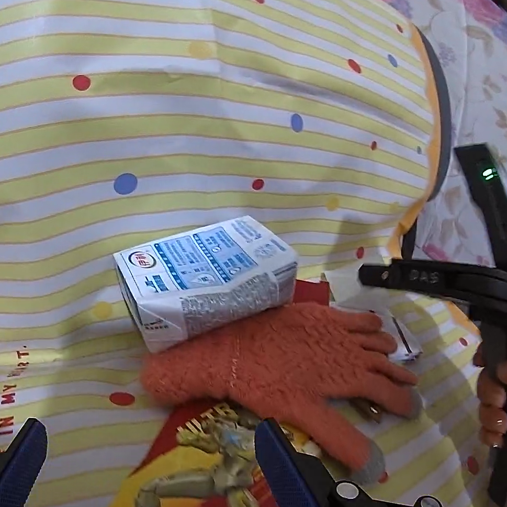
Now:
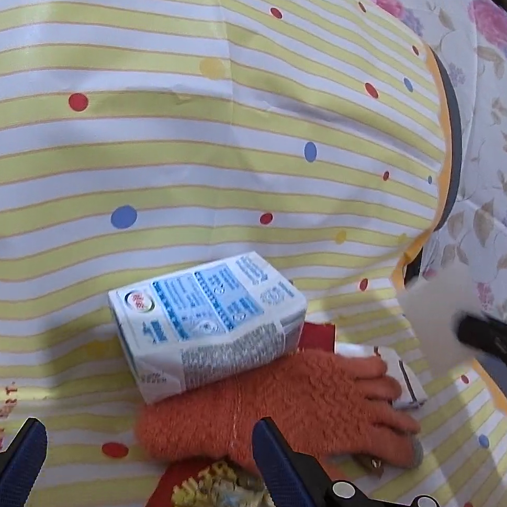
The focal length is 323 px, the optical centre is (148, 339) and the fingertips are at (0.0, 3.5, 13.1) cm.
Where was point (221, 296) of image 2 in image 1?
[218, 253]
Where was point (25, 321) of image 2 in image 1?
[36, 282]
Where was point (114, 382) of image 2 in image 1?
[122, 341]
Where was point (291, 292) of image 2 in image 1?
[283, 247]
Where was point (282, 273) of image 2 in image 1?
[275, 233]
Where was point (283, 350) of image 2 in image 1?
[278, 300]
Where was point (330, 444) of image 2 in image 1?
[327, 387]
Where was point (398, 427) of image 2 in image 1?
[395, 376]
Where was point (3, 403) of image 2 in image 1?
[15, 366]
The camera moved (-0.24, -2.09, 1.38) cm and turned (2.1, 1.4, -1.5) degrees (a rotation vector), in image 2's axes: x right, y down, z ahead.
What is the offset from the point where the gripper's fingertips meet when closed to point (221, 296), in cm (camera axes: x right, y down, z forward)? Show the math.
In image 1: (218, 253)
Lens distortion: too large to triangulate
Depth ~ 18.9 cm
Right of the camera ~ 4.4 cm
Down from the camera ~ -2.6 cm
From the fingertips = (right, down, depth) - fingertips = (4.4, -2.6, 18.9) - (0.0, 3.5, 13.1) = (4.4, -6.1, 5.8) cm
Is that point where the fingertips would close? no
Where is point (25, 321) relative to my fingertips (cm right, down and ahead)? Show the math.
In image 1: (36, 282)
Lens distortion: too large to triangulate
Depth ~ 18.9 cm
Right of the camera ~ -7.6 cm
Down from the camera ~ -1.1 cm
From the fingertips = (right, down, depth) - fingertips = (-7.6, -1.1, 18.9) - (0.0, 3.5, 13.1) = (-7.6, -4.6, 5.8) cm
Is that point where the fingertips would close? no
